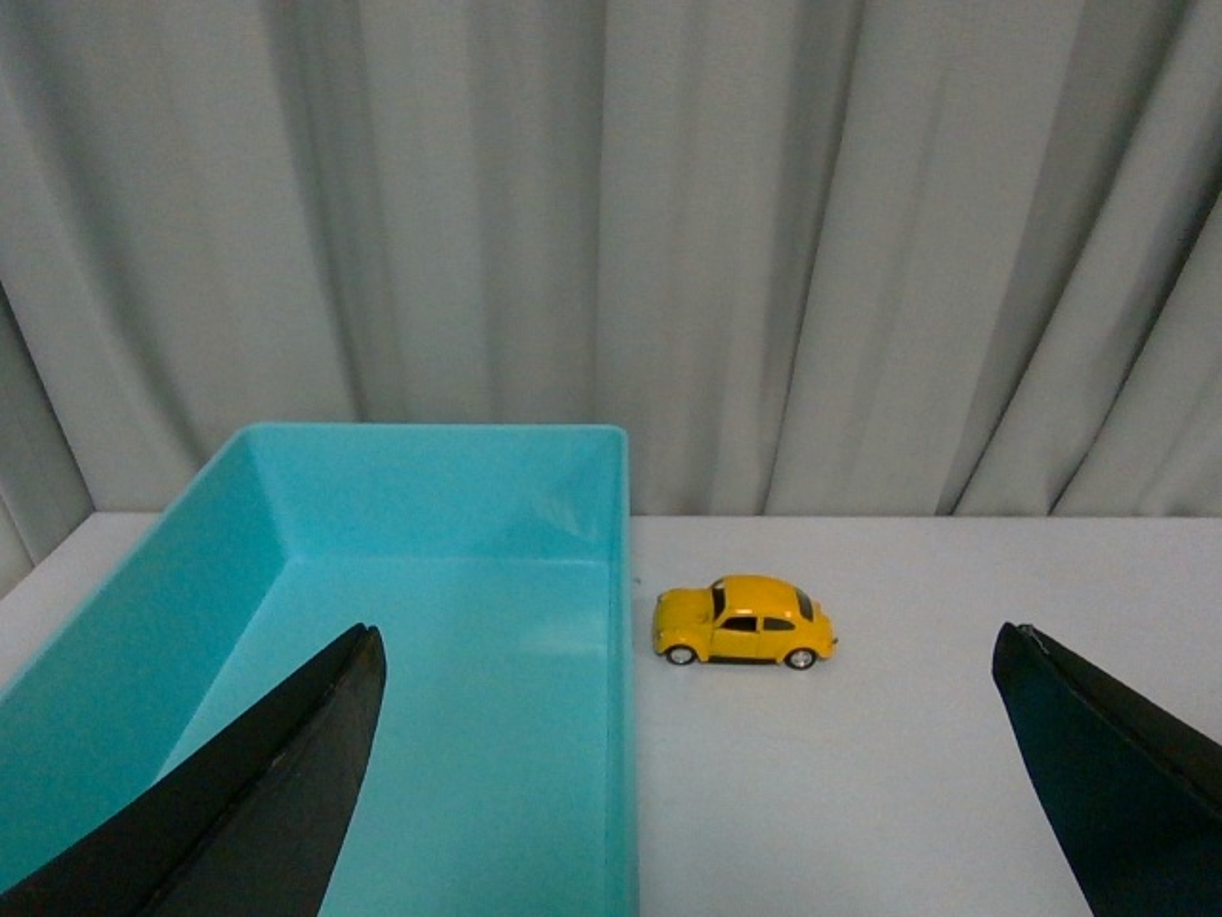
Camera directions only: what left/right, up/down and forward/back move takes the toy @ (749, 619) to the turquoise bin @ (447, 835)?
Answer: Left by 15.2 cm / down by 8.2 cm / back by 8.3 cm
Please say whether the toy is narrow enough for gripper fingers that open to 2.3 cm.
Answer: No
